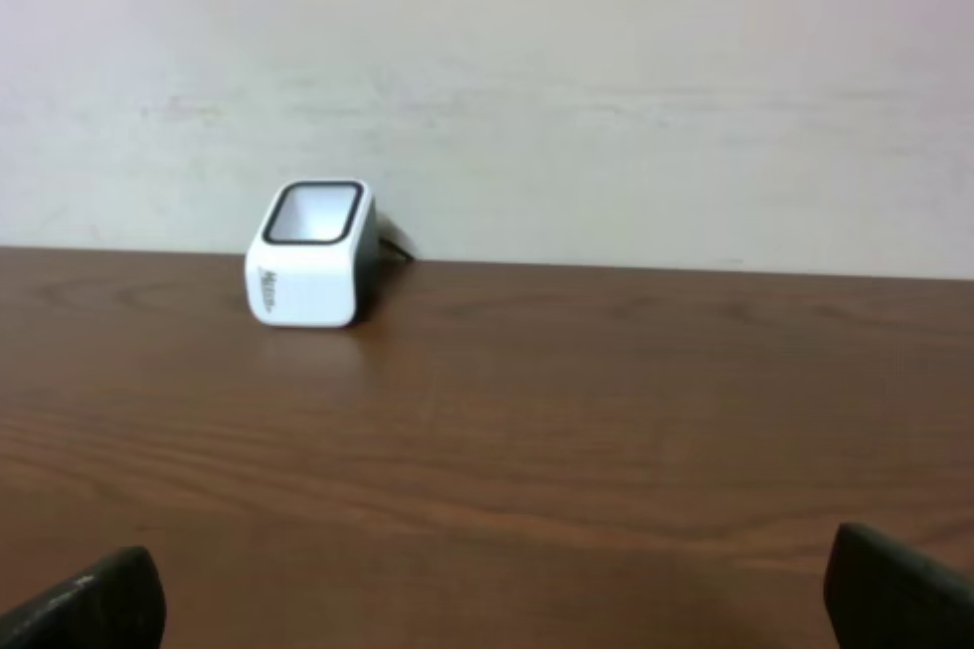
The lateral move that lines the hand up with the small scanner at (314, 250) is 5.0 in to the left.
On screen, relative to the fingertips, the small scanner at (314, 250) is higher.
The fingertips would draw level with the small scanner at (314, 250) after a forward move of 15.9 in.
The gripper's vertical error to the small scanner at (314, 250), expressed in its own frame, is 2.2 in down.
